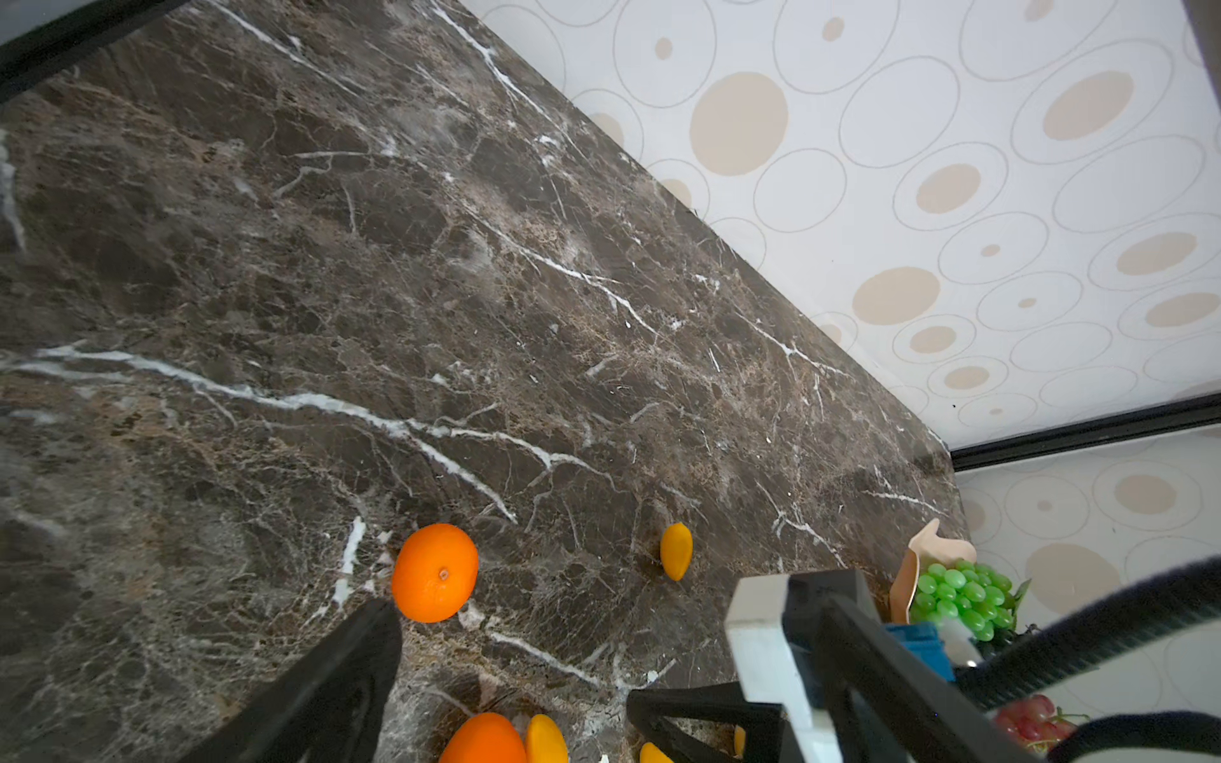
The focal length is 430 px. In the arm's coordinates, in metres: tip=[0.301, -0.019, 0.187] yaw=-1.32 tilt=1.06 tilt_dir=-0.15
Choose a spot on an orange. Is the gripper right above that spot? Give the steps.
Orange: at (439, 557)
Spot straight below the gripper: (412, 620)
Offset right in the picture ≈ 0.005 m
Offset up in the picture ≈ 0.027 m
Picture right, in the arm's axes = (cos(yaw), sin(yaw)) = (cos(-1.32), sin(-1.32)) = (0.248, -0.969)
Picture up, in the arm's axes = (-sin(yaw), cos(yaw)) = (0.969, 0.248)
Move = offset right × picture right + offset up × picture up = 0.005 × (0.248, -0.969) + 0.027 × (0.969, 0.248) = (0.027, 0.002) m
Goal = tip + move = (0.301, -0.019) + (0.027, 0.002) = (0.328, -0.017) m
Distance to move = √(0.027² + 0.002²) = 0.027 m
Lined up (within 0.02 m)? 0.027 ≥ 0.02, so no
